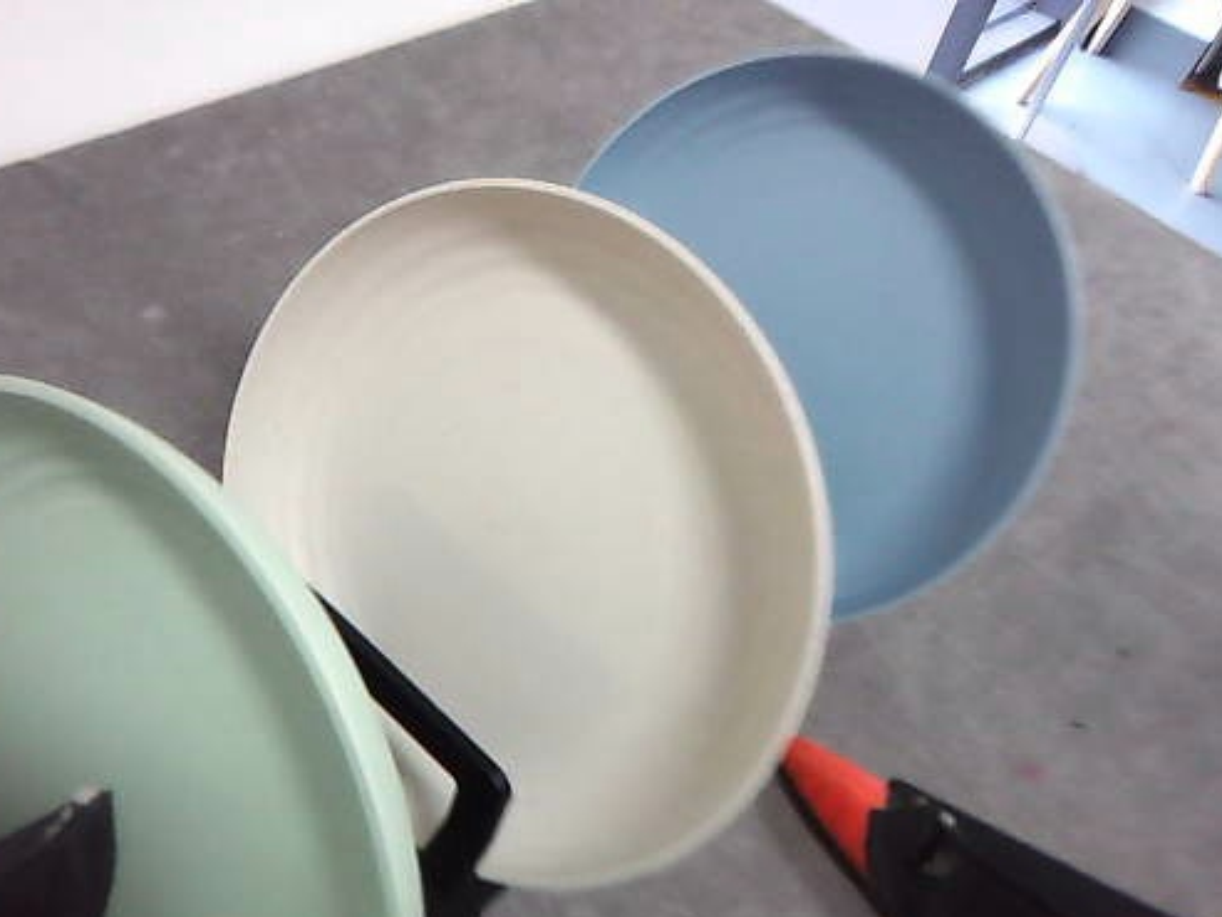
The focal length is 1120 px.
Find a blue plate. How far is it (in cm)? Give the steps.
Location: (881, 229)
Opposite edges: (738, 65), (1007, 519)
Size in pixels = sqrt((1007 - 738)^2 + (519 - 65)^2) = 528 px
Real size ≈ 18.4 cm
Distance = focal length * real size / size in pixels = 1120 * 18.4 / 528 = 39.0 cm
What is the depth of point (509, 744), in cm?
34.6
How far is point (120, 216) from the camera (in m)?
0.569
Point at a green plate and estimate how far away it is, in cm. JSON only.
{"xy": [48, 608], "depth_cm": 26.7}
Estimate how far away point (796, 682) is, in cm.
28.0
